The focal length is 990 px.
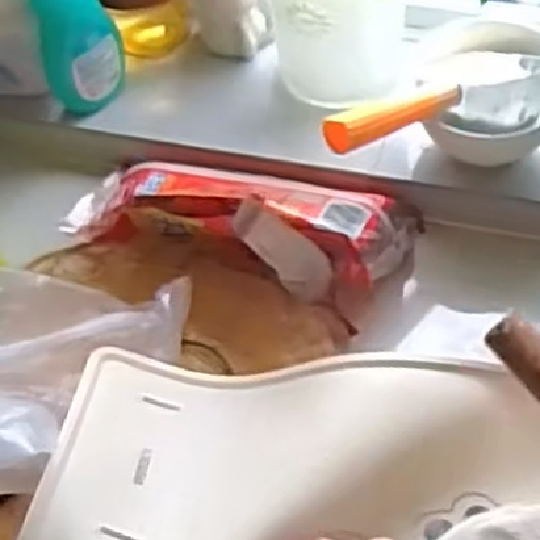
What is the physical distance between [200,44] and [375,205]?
9.41 inches

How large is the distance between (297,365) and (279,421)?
39 millimetres

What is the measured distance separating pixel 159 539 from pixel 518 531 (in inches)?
7.99

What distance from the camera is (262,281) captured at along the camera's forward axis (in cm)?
64.9

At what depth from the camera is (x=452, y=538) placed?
22.24 inches

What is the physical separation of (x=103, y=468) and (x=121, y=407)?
0.138 feet

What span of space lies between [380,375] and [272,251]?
10.2 cm

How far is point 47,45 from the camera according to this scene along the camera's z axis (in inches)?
28.03

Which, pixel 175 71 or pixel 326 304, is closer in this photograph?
pixel 326 304

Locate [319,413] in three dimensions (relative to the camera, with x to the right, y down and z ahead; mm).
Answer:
(31, 87, 600)

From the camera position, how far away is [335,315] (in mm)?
664

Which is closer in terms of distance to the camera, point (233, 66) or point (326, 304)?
point (326, 304)

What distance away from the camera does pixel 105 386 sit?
1.966 feet

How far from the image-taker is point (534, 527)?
1.844 ft

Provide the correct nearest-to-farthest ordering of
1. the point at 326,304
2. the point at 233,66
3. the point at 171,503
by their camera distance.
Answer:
the point at 171,503 < the point at 326,304 < the point at 233,66

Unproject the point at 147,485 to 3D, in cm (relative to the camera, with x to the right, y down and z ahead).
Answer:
(-6.9, 12.2, 57.1)

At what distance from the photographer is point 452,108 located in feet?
2.088

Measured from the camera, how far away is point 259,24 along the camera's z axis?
0.771m

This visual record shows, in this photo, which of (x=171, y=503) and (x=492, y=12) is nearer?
(x=171, y=503)

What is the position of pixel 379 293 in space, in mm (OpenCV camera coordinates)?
(75, 16, 673)

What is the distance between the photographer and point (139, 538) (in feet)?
1.774

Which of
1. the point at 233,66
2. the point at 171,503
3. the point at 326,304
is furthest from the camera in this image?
the point at 233,66

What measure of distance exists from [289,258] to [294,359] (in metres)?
0.064
